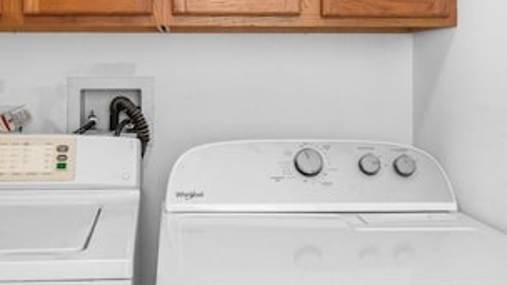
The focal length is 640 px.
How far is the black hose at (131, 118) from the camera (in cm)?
204.7
